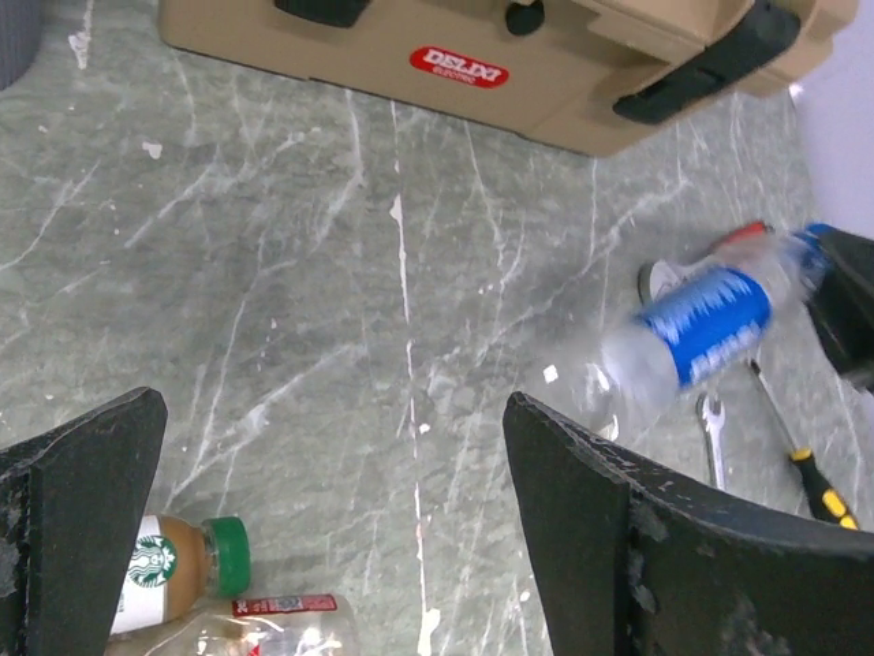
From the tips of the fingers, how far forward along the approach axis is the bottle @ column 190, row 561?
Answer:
approx. 1.3 centimetres
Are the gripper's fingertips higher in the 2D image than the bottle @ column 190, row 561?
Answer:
yes
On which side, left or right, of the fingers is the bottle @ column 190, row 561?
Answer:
left
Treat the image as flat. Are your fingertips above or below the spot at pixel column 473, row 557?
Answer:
above
